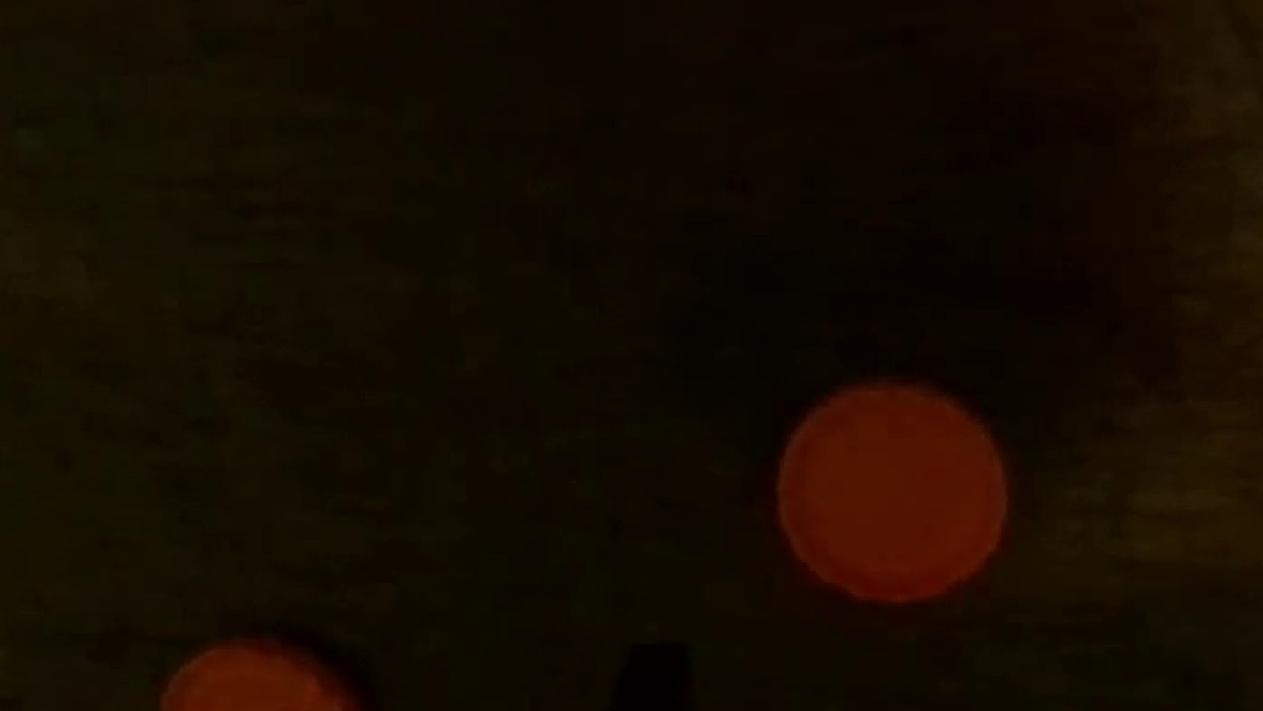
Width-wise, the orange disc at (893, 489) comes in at 3.1 centimetres.
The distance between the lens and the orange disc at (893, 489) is 18.3 centimetres.
